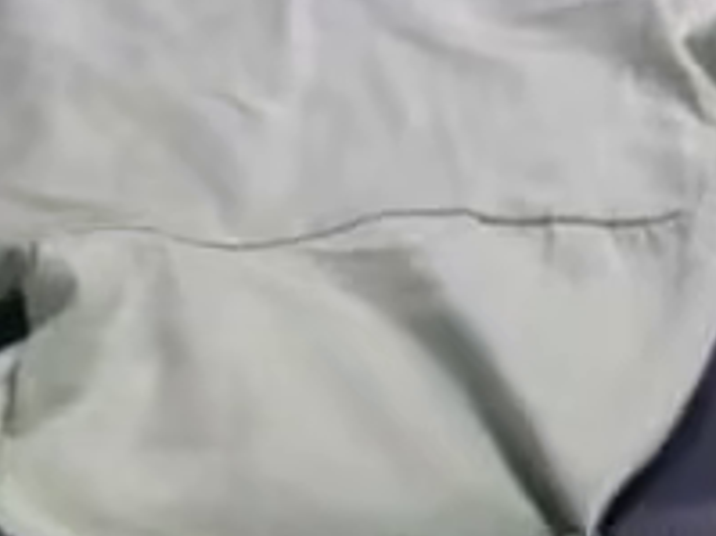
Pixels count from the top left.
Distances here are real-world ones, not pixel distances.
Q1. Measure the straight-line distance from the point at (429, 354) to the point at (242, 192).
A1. About 94 mm

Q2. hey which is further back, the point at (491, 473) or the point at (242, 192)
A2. The point at (242, 192)

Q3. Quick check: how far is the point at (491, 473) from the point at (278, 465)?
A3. About 46 mm

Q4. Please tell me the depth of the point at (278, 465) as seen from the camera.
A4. About 262 mm

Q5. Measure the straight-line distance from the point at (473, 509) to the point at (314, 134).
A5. About 149 mm

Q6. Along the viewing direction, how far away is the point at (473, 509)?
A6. About 255 mm

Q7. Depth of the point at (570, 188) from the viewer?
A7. About 323 mm

